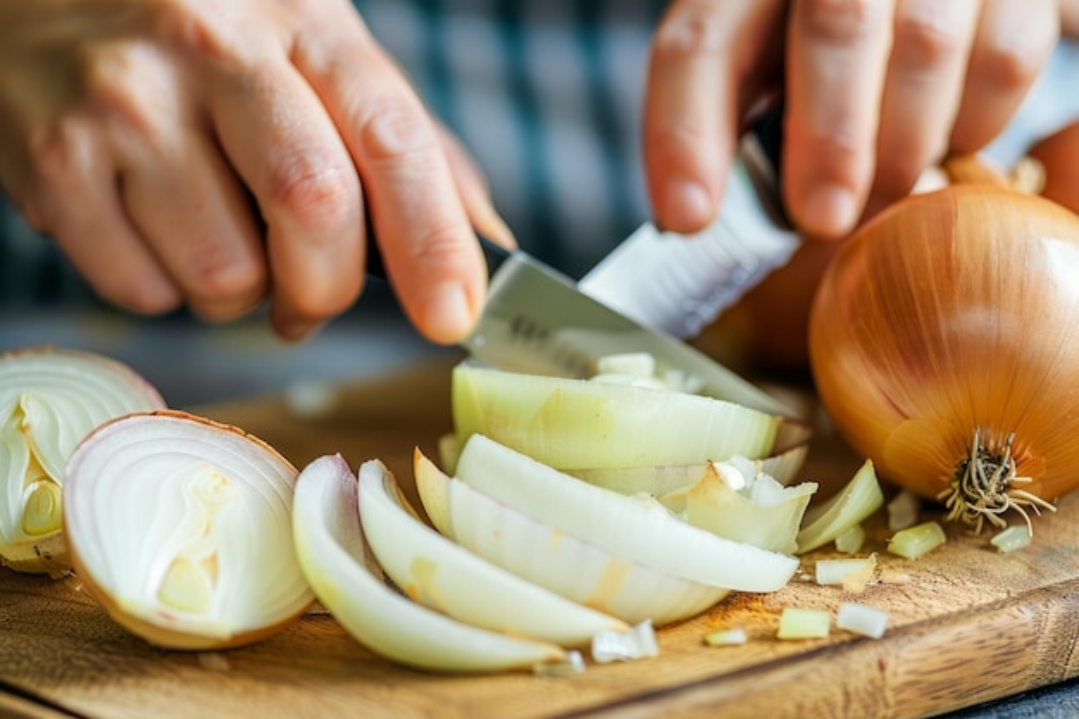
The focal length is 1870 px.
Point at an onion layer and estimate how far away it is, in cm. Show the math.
Location: (369, 590)
Endpoints: (297, 504), (500, 669)
Size in pixels = √((500 - 297)² + (669 - 504)²) = 262 px
Physical size ≈ 5.5 cm
Distance = focal length · physical size / size in pixels = 1870 · 5.5 / 262 = 39.3 cm
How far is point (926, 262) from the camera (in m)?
0.459
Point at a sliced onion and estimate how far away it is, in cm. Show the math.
Location: (617, 521)
Endpoints: (459, 459), (783, 583)
Size in pixels = √((783 - 459)² + (583 - 459)²) = 347 px
Physical size ≈ 7.6 cm
Distance = focal length · physical size / size in pixels = 1870 · 7.6 / 347 = 41.0 cm
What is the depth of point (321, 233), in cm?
49.4
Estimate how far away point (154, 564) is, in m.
0.397
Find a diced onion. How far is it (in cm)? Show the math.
Location: (624, 643)
Endpoints: (592, 650), (655, 640)
Size in pixels = √((655 - 592)² + (650 - 640)²) = 64 px
Physical size ≈ 1.4 cm
Distance = focal length · physical size / size in pixels = 1870 · 1.4 / 64 = 40.9 cm
